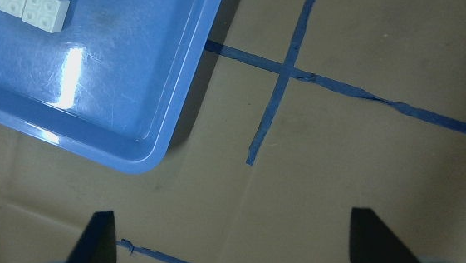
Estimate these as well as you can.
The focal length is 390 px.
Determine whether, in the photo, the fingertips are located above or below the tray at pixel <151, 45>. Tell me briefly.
The fingertips appear below the tray at pixel <151, 45> in the photo.
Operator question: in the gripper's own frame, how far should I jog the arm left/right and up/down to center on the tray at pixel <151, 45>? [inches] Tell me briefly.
Move 2.4 in to the left and 2.6 in up.
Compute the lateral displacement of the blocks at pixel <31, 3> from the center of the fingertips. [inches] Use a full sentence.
The lateral offset of the blocks at pixel <31, 3> from the gripper fingertips is 6.8 in to the left.
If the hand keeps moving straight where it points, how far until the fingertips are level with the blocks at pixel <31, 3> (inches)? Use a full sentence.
Looking down the gripper's axis, the fingertips are behind the blocks at pixel <31, 3> by 8.4 in.
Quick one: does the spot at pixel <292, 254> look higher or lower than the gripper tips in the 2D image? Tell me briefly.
The spot at pixel <292, 254> is lower in the 2D image.
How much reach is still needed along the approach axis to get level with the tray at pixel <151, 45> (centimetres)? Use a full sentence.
In the gripper's forward direction, the gap from the tips to the tray at pixel <151, 45> measures 22.2 cm.
